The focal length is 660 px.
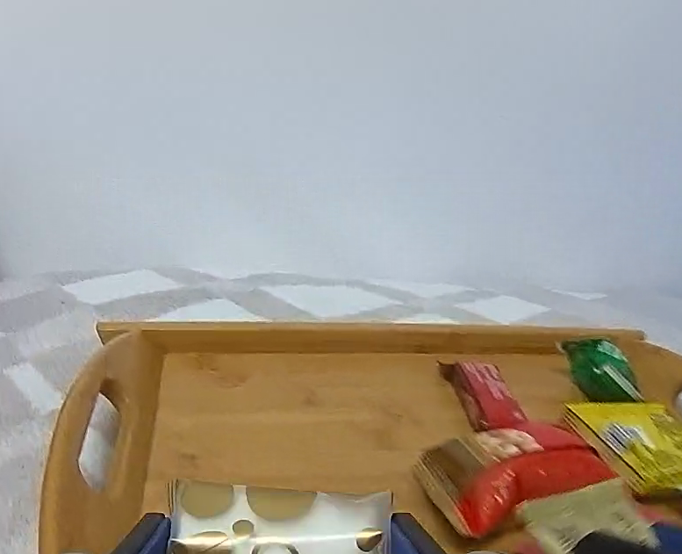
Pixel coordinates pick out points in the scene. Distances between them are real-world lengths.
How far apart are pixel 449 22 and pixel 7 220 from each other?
1.544 feet

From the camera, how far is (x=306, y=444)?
310 mm

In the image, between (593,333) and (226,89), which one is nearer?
(593,333)

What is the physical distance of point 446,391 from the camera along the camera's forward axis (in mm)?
370

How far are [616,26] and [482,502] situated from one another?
1.851 ft

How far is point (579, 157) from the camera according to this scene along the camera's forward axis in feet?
2.159

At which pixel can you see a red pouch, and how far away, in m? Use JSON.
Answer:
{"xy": [527, 484], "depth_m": 0.248}

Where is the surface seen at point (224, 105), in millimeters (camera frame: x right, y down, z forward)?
(-105, -161, 592)

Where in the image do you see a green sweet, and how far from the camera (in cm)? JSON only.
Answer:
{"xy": [599, 368], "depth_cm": 35.6}

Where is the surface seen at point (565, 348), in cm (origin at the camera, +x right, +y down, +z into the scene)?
(13.9, 4.0, 38.7)

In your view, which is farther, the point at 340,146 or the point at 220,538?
the point at 340,146

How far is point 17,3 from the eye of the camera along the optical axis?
524mm

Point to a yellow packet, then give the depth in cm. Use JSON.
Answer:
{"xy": [645, 444], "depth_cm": 30.3}

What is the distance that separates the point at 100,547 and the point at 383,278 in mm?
485

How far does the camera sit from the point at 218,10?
560 millimetres

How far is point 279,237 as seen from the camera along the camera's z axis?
642 mm

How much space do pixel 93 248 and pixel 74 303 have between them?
0.420 feet

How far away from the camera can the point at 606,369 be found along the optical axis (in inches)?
13.81

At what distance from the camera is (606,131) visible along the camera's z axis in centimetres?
65.1

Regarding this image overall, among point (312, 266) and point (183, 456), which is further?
point (312, 266)

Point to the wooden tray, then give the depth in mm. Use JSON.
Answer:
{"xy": [70, 449], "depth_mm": 240}
